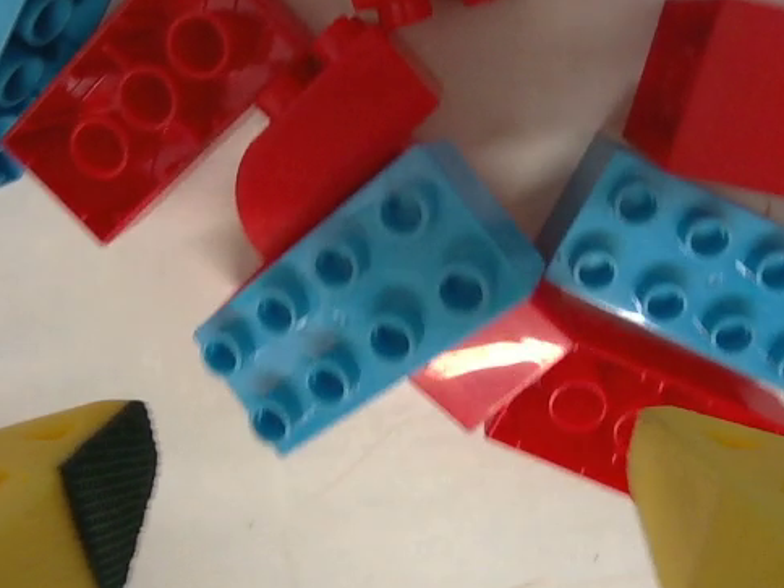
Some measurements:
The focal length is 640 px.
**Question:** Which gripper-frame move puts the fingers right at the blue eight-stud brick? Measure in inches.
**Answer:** 0.2 inches to the left, 0.1 inches up and 1.0 inches forward

